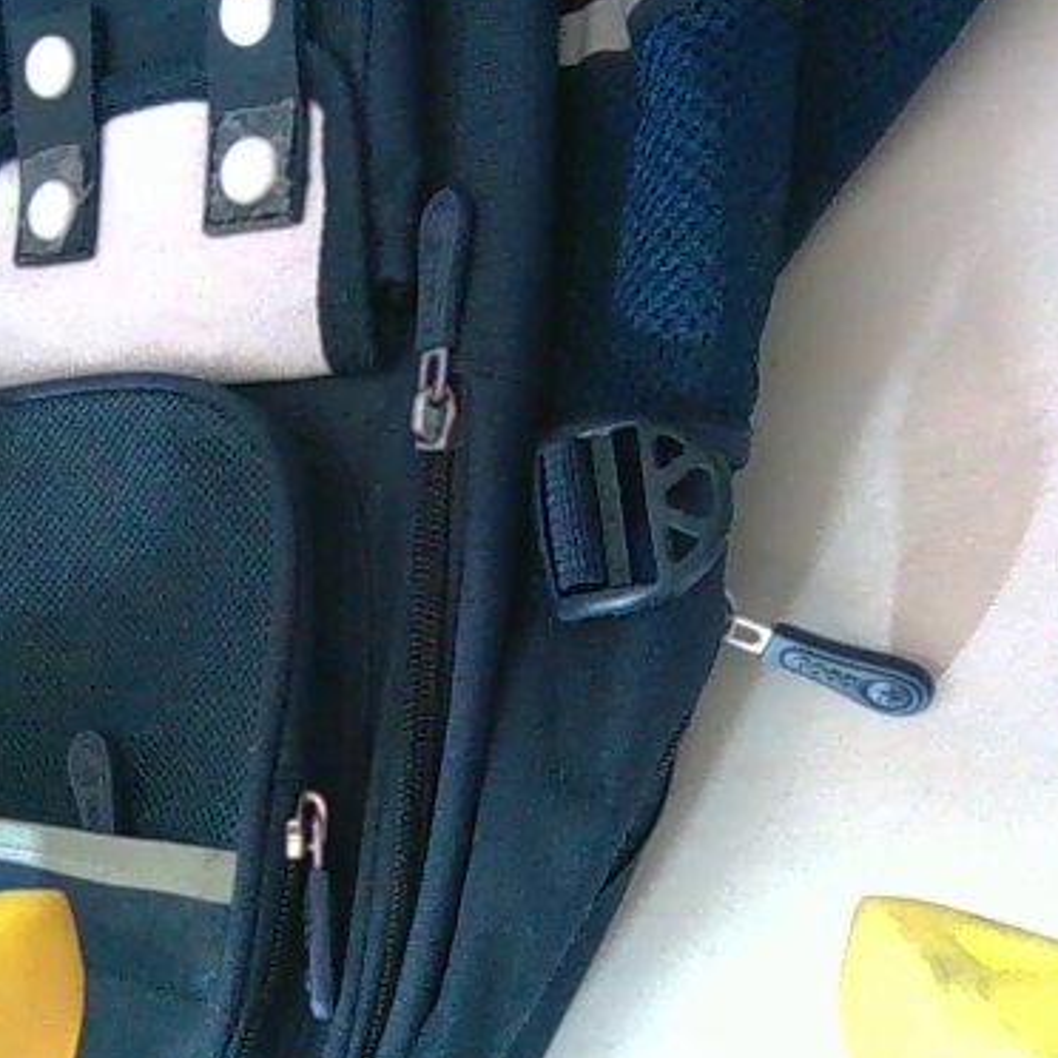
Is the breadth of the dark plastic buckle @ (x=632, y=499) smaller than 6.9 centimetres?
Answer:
Yes
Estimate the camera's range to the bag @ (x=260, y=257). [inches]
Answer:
Estimated at 9.0 inches.
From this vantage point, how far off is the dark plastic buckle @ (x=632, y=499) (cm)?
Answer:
Its depth is about 18.8 centimetres.
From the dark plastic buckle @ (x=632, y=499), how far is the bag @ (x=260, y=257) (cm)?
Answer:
9.5 centimetres
